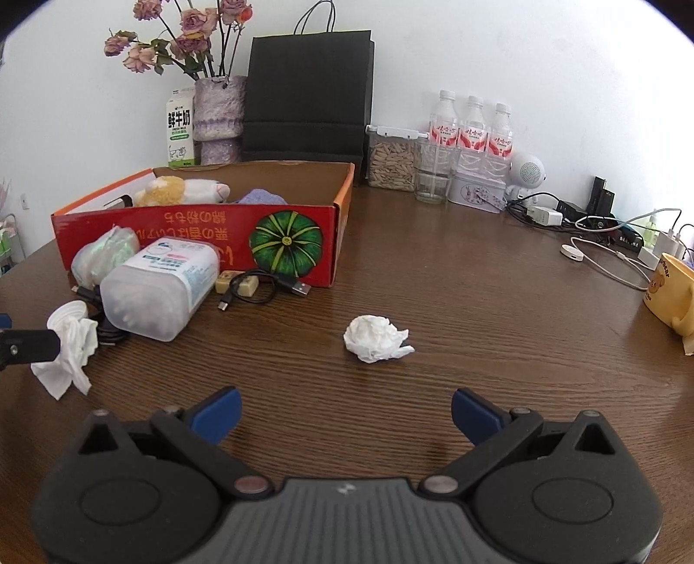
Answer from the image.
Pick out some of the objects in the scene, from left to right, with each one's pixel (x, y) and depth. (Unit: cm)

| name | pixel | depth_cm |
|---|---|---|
| black USB cable | [107, 334] | 18.1 |
| clear plastic container | [154, 294] | 17.8 |
| plush toy | [163, 190] | 31.2 |
| milk carton | [181, 151] | 61.6 |
| purple flower vase | [219, 113] | 53.9 |
| black USB cable | [287, 284] | 25.1 |
| red cardboard box | [302, 238] | 24.0 |
| black paper bag | [309, 97] | 51.4 |
| crumpled white tissue | [372, 339] | 19.2 |
| clear plastic container | [392, 150] | 55.0 |
| clear drinking glass | [434, 163] | 52.9 |
| plastic water bottle | [443, 129] | 54.9 |
| plastic water bottle | [473, 136] | 54.9 |
| plastic water bottle | [499, 144] | 54.5 |

